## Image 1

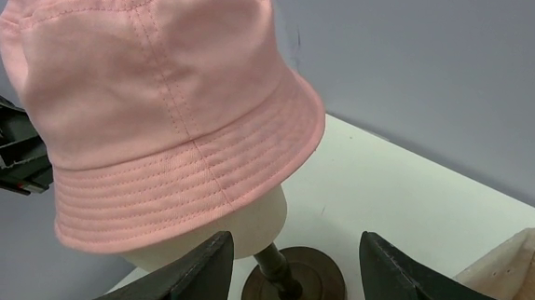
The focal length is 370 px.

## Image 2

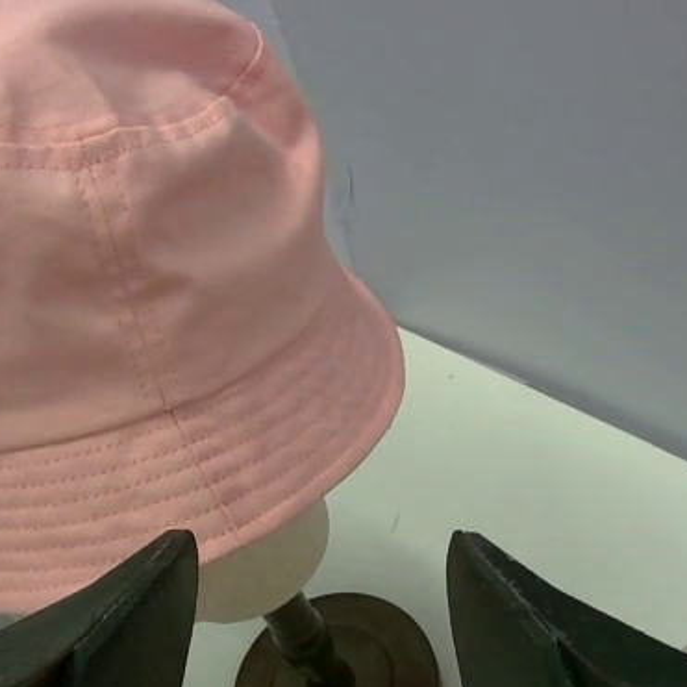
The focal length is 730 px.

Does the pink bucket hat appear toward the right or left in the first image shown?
left
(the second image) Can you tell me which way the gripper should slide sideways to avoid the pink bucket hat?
right
